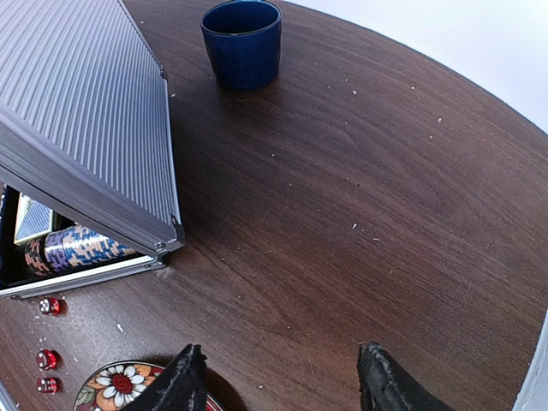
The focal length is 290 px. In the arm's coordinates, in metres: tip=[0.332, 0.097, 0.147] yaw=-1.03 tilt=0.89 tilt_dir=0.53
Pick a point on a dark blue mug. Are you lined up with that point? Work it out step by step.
Dark blue mug: at (255, 49)
Spot straight below the gripper: (282, 349)
Error right in the picture ≈ -0.023 m
Error up in the picture ≈ 0.273 m
Picture right, in the arm's axes = (cos(yaw), sin(yaw)) = (cos(-1.03), sin(-1.03)) = (0.515, -0.857)
Picture up, in the arm's axes = (-sin(yaw), cos(yaw)) = (0.857, 0.515)
Move = error right × picture right + error up × picture up = -0.023 × (0.515, -0.857) + 0.273 × (0.857, 0.515) = (0.222, 0.160) m
New position = tip + move = (0.332, 0.097) + (0.222, 0.160) = (0.554, 0.257) m
Length of the move = √(0.222² + 0.160²) = 0.274 m
Lined up (within 0.02 m)? 0.274 ≥ 0.02, so no
